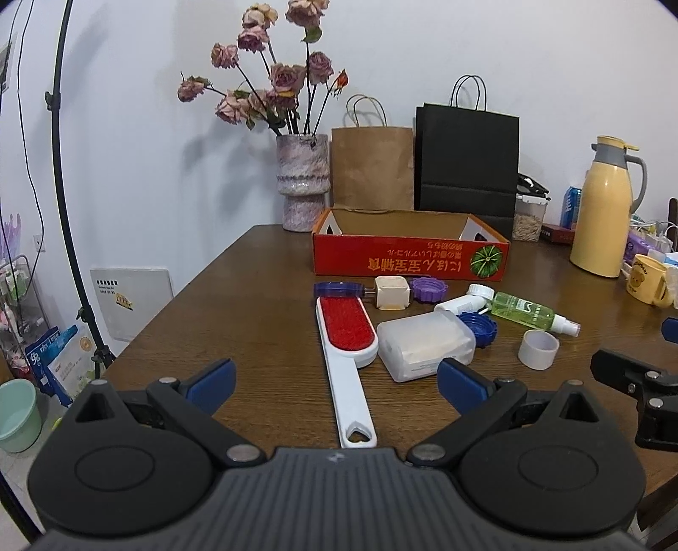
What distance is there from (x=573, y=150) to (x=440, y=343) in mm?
894

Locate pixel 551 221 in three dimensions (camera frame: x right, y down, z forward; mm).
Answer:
(671, -191, 813)

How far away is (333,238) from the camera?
48.9 cm

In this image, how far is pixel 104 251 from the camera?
0.957 meters

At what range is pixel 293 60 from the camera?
0.689m

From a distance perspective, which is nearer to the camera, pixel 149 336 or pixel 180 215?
pixel 149 336

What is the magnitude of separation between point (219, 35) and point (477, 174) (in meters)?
0.811

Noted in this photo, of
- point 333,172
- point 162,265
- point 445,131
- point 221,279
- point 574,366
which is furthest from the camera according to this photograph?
point 162,265

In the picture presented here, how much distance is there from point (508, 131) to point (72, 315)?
1.815m

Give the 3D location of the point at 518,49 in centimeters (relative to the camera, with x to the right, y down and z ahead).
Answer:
(51.9, -66.7, 60.7)

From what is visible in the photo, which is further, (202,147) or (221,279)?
(202,147)

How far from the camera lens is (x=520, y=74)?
0.642 meters

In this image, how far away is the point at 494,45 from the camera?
61.5 centimetres

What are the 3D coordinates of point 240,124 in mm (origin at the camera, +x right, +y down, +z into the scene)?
(-271, -438, 771)

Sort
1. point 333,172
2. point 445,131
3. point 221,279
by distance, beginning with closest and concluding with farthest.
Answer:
1. point 221,279
2. point 445,131
3. point 333,172

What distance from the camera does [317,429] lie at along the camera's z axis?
23.7cm

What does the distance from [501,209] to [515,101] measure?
0.342 metres

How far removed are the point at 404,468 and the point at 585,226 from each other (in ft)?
2.439

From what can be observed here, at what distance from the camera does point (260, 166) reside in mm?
819

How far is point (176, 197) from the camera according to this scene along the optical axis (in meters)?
0.867

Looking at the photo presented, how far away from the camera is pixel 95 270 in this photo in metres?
0.984

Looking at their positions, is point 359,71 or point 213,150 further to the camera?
point 213,150

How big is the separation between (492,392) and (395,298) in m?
0.316
